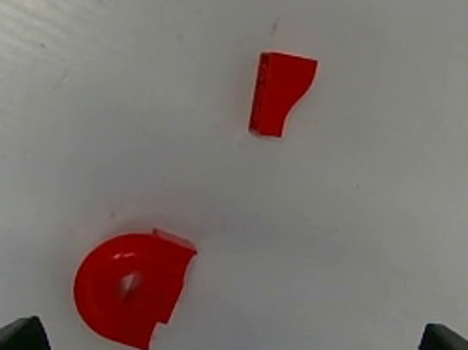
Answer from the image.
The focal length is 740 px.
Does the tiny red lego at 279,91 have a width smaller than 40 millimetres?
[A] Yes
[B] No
A
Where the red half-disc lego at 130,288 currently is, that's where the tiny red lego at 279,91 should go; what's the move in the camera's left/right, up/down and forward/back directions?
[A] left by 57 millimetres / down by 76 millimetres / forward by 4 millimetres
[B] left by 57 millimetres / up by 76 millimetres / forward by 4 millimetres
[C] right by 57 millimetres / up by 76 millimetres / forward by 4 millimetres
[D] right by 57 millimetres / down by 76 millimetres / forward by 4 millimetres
A
